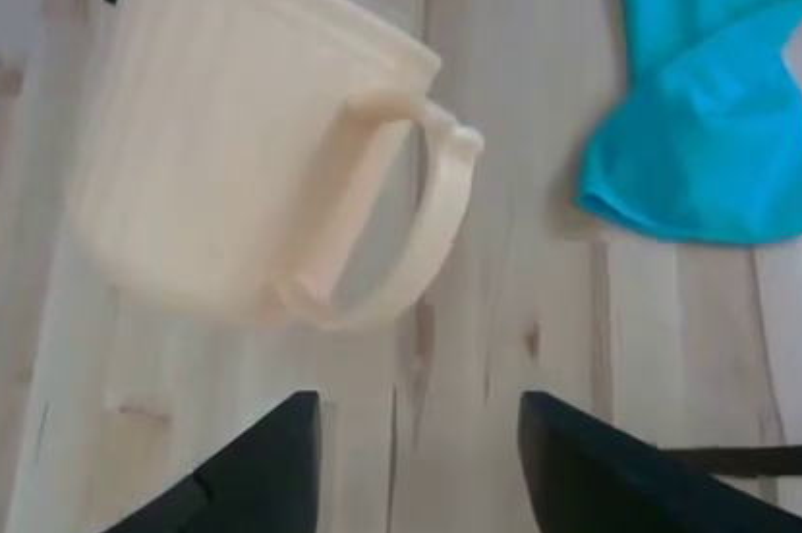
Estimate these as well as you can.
The teal cloth at (717, 101) is positioned to the gripper's right.
In the gripper's forward direction, the gap from the tips to the teal cloth at (717, 101) measures 32.3 centimeters.
In my own camera frame, to point at the teal cloth at (717, 101) I have to go up.
